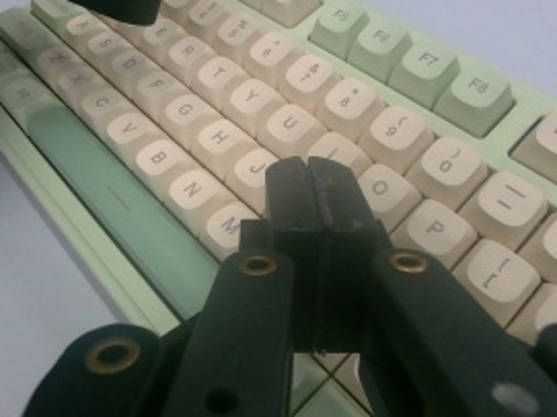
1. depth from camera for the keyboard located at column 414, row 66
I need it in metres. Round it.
0.15
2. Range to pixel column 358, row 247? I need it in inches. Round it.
3
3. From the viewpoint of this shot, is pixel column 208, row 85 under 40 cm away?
yes
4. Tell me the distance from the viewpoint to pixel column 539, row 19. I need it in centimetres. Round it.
21
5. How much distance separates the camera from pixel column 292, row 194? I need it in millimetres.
87
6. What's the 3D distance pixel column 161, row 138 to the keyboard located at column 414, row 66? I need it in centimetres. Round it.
9
